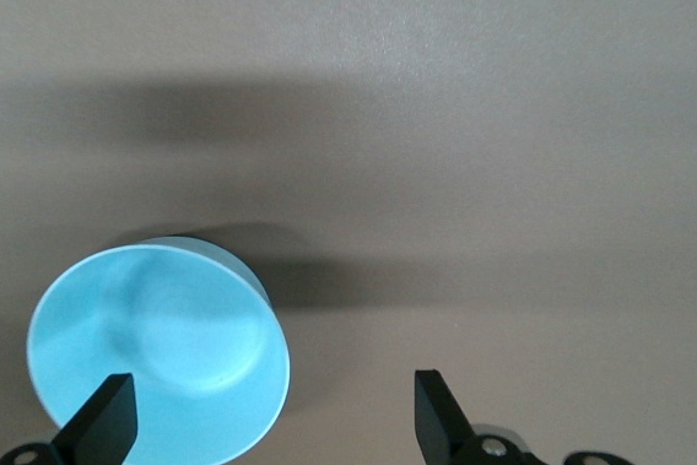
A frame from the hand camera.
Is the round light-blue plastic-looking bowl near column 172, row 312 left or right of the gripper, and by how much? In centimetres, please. left 6.0
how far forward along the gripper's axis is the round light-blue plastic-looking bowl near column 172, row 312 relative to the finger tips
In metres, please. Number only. 0.090
